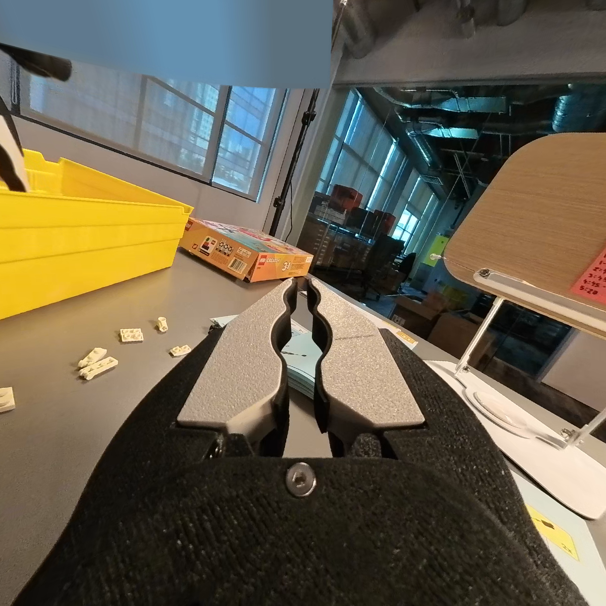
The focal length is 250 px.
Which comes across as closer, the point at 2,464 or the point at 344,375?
the point at 344,375

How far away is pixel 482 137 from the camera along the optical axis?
13.318 ft

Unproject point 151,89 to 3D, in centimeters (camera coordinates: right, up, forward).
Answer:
(-139.0, 195.5, 232.5)

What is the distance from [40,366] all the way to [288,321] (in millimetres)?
192

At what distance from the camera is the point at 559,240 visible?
31.5cm

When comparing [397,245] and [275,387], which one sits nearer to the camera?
[275,387]

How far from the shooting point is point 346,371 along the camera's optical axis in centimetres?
7.8

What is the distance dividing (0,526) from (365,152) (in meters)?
5.673

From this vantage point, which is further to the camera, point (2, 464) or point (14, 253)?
point (14, 253)

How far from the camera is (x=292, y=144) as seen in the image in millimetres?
3408

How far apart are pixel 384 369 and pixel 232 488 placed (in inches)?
2.02

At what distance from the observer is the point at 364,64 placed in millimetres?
2901

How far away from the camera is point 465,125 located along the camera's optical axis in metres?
3.579

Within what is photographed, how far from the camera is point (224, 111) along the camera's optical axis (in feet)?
9.289

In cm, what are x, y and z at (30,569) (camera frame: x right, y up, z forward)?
(-10.4, -10.1, 9.7)

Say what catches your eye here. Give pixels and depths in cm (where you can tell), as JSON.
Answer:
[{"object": "pale blue booklet", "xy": [301, 370], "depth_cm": 24.3}, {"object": "bin", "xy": [82, 249], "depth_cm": 23.3}, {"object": "orange toy box", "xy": [249, 255], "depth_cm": 46.0}, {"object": "clear stand", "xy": [480, 335]}, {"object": "grey table", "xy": [98, 426], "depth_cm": 15.3}]

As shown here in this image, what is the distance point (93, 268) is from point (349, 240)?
4529 mm

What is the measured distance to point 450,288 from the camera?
470.5 centimetres
